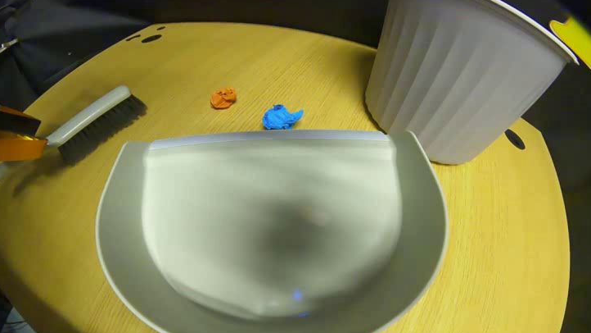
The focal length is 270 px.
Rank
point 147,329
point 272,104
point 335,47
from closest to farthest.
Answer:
1. point 147,329
2. point 272,104
3. point 335,47

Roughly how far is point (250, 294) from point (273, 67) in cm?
35.3

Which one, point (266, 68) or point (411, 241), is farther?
point (266, 68)

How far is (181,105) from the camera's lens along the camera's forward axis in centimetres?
31.0

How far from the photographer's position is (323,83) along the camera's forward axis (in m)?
0.36

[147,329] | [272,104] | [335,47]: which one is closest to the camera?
[147,329]

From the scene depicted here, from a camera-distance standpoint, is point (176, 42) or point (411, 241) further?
point (176, 42)

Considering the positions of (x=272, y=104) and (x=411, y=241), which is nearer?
(x=411, y=241)

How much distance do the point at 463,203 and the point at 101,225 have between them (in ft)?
1.07

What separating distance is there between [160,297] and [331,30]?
572mm

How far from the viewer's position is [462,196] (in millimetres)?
251

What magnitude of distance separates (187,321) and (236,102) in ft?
0.92

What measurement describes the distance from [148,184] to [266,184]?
89 millimetres

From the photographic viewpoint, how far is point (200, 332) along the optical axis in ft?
0.34

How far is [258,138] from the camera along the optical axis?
18.5cm

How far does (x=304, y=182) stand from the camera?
182mm

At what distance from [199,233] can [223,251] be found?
2.2 cm

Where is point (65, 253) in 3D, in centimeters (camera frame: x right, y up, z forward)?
(-23.4, -8.5, 17.4)

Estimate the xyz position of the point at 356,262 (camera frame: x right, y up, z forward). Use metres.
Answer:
(0.041, -0.068, 0.156)

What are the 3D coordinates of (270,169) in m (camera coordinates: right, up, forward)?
(-0.017, -0.002, 0.185)

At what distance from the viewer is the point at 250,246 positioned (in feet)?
0.52

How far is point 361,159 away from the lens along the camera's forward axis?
0.19m

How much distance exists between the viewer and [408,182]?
0.18m
